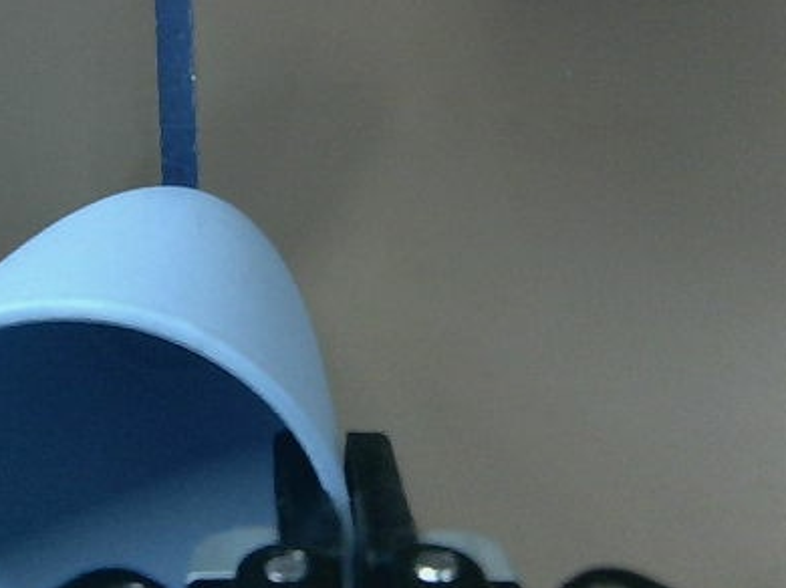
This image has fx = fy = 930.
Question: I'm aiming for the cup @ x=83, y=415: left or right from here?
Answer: left

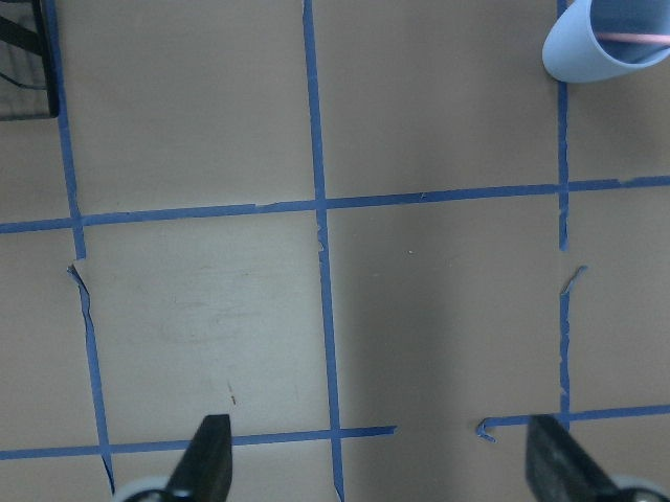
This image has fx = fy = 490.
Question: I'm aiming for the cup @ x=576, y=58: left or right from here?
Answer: right

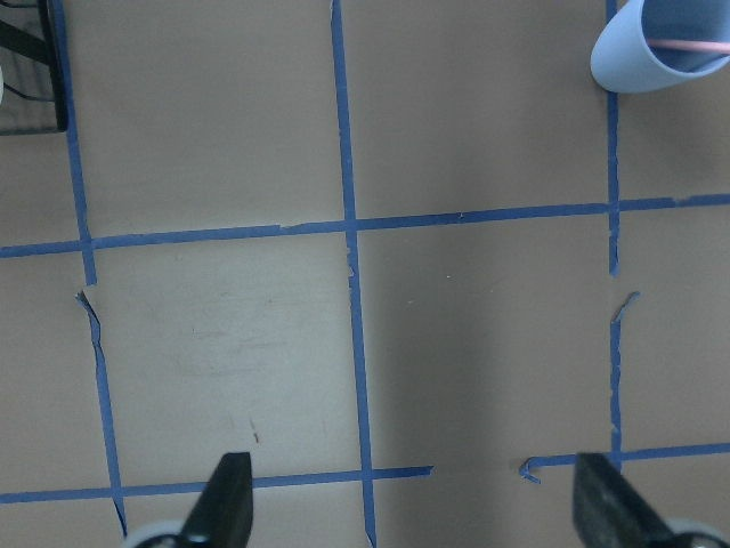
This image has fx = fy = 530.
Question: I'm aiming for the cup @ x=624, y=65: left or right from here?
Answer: right

